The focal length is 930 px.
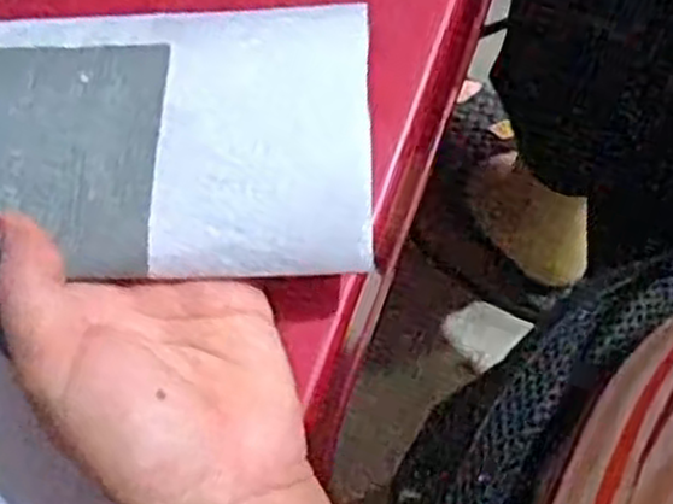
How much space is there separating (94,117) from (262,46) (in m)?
0.063

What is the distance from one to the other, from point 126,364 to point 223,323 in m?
0.043

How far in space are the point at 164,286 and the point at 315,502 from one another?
0.087m

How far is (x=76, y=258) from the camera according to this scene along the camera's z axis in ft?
0.987

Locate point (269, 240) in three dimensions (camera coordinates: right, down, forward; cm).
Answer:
(-2.1, -0.3, 30.2)

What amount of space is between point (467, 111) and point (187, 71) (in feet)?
1.856

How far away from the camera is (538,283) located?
806mm

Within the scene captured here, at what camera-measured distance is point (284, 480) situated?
27.5cm

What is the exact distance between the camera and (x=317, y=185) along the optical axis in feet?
1.008

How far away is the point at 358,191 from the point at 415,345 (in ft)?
1.701

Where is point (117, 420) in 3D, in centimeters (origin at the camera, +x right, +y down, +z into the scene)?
(-6.0, 4.7, 25.5)

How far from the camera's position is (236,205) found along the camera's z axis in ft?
0.994

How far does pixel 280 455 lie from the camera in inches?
10.95

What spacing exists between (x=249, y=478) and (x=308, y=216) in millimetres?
87

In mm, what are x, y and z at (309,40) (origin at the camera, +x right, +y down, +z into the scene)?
(-9, -73, 333)

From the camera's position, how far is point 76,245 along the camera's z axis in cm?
30.2

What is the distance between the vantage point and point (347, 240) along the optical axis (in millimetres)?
305

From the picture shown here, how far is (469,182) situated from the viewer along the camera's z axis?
0.803m
